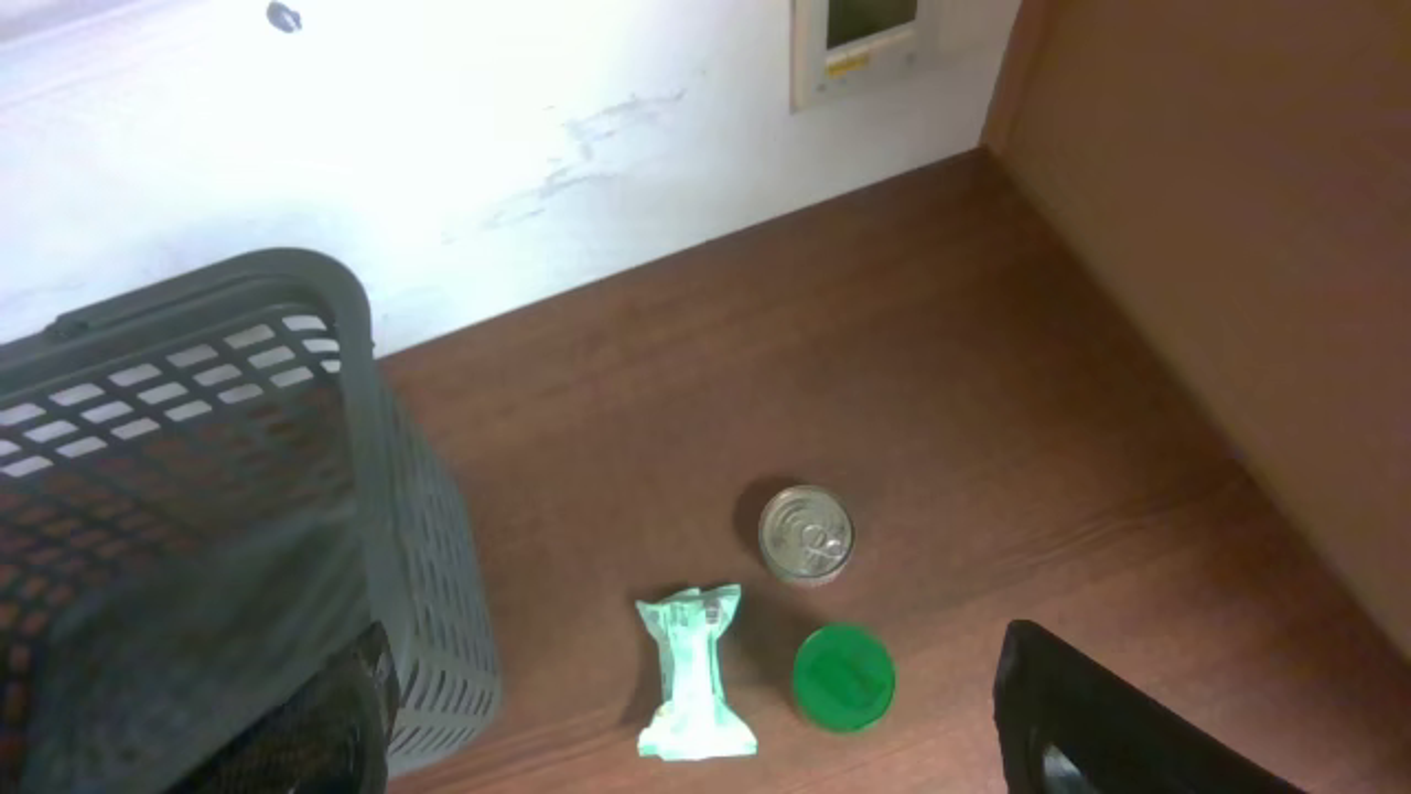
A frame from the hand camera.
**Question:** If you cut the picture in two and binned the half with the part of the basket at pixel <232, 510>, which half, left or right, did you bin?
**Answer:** left

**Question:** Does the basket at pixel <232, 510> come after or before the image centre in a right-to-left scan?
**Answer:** after

